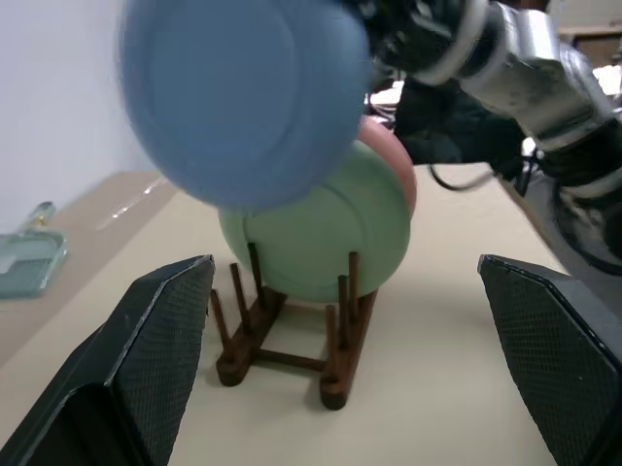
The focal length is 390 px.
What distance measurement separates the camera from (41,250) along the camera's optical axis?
529mm

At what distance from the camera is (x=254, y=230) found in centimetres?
35.3

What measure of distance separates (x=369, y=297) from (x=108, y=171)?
2.274 feet

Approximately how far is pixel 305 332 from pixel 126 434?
1.071 ft

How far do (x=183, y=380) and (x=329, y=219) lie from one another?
0.251m

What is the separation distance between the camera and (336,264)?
347 mm

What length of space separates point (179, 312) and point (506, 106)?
28.9 centimetres

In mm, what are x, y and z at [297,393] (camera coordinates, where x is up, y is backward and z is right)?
(-133, -320, -12)

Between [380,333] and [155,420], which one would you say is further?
[380,333]

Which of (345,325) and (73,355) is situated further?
(345,325)

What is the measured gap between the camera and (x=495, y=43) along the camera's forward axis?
25.2 centimetres

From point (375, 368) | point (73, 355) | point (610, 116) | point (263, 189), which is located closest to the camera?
point (73, 355)

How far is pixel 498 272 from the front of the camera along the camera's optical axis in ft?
0.305

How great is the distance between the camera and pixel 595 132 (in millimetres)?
278

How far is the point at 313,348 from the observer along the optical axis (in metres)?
0.360

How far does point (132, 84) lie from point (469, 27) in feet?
0.684

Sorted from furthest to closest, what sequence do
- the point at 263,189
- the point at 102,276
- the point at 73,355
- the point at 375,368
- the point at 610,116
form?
the point at 102,276 → the point at 375,368 → the point at 610,116 → the point at 263,189 → the point at 73,355

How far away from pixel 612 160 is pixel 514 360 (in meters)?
0.279

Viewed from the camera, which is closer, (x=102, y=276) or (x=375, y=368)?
(x=375, y=368)

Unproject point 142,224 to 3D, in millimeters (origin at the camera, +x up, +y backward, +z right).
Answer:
(18, -616, -274)

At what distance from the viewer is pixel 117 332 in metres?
0.063

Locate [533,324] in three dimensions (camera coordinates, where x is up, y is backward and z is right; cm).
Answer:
(-1.8, -7.8, 4.6)

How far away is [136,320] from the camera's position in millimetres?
65
